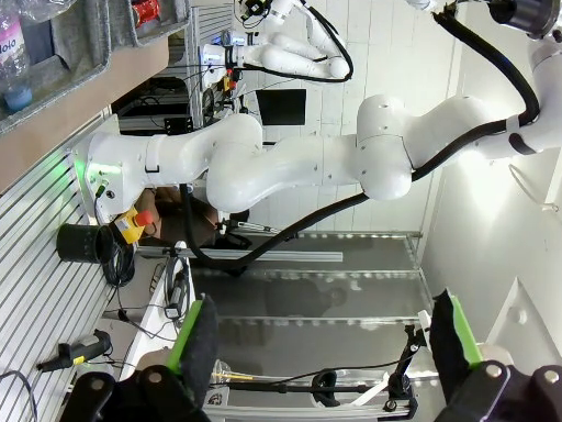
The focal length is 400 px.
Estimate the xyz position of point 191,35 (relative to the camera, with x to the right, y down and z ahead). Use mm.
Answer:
(-435, -831, 1744)

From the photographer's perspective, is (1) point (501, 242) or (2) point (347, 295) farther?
(2) point (347, 295)

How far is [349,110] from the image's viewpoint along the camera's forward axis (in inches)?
137.04

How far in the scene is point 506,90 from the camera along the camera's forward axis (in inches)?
91.71

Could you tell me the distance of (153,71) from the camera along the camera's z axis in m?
0.85

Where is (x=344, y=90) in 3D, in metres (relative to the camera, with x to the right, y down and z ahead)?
(0.556, -1.068, 3.397)

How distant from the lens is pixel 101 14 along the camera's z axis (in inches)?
18.14

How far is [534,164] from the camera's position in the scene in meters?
2.01

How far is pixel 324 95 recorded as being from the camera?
343.4cm

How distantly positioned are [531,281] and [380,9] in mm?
2447

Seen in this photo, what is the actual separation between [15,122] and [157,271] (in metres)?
0.89

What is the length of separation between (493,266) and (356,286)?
140.2 cm

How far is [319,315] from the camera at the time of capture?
3.34 meters

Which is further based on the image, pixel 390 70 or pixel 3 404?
pixel 390 70

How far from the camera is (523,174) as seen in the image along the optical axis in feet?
6.97

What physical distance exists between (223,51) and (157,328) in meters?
1.38

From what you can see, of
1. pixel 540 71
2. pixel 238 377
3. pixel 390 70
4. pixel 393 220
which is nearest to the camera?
pixel 540 71

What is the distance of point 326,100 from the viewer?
3454 mm

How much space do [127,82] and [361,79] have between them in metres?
2.93

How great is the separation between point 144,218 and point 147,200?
0.266 ft

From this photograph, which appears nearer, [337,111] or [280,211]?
[337,111]

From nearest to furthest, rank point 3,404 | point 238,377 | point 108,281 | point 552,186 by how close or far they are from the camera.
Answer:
1. point 3,404
2. point 108,281
3. point 238,377
4. point 552,186

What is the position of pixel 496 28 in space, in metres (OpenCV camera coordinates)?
(1.562, -1.335, 2.390)
